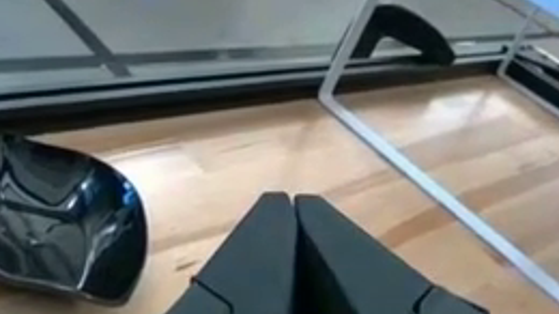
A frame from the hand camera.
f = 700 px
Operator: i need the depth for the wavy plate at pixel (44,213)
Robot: About 1.0 ft.
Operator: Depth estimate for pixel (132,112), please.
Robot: About 1.3 ft.
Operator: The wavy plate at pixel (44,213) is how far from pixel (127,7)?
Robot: About 8.1 ft.
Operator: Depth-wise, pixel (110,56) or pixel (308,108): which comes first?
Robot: Pixel (308,108).
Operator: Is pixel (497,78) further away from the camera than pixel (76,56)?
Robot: No.
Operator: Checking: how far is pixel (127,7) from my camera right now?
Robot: About 8.7 ft.
